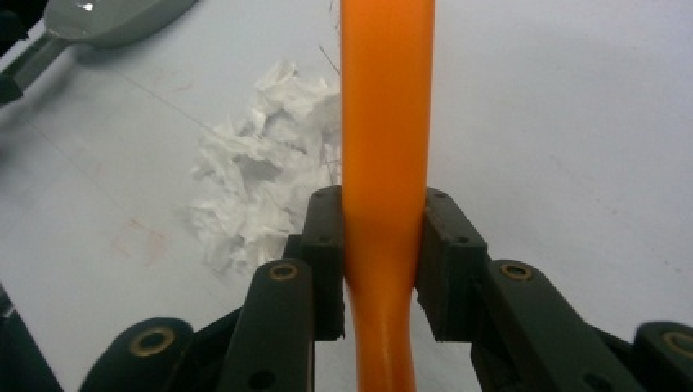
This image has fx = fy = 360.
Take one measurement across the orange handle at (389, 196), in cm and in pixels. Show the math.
True size ≈ 2.0 cm
Opposite edges: (344, 196), (424, 196)
Size in the image = 424 - 344 = 80 px
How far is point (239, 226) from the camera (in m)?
0.24
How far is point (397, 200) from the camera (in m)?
0.09
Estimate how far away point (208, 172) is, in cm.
26.7
